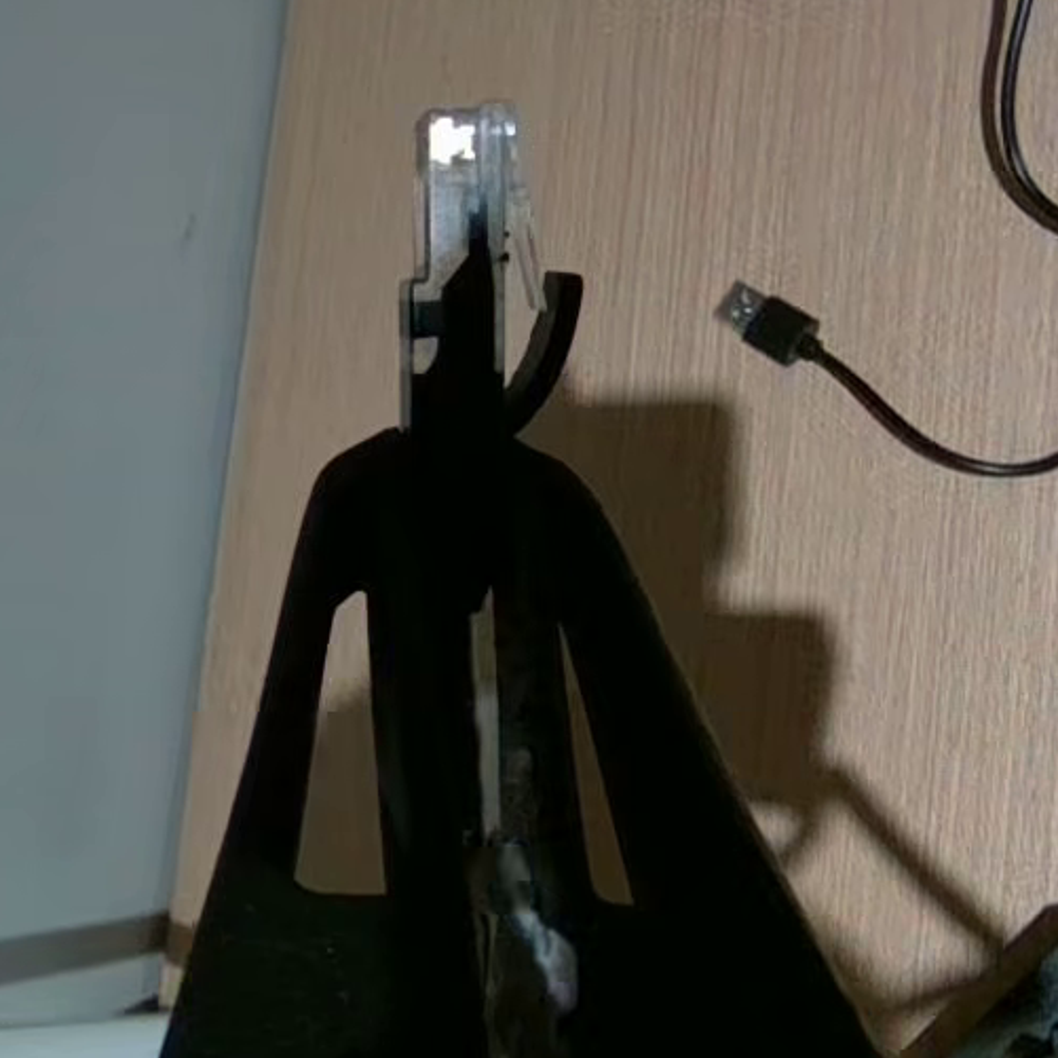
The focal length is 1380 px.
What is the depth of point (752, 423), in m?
0.408
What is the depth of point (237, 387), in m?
0.521
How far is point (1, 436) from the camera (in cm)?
41.9
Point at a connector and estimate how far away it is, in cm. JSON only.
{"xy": [763, 317], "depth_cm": 40.7}
